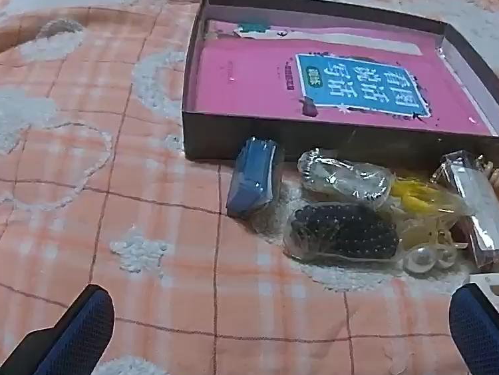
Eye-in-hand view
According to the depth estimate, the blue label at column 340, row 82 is 37.3 centimeters from the camera.
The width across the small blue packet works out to 2.8 centimeters.
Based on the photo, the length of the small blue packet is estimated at 5.0 centimeters.
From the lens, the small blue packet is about 24.8 centimeters away.
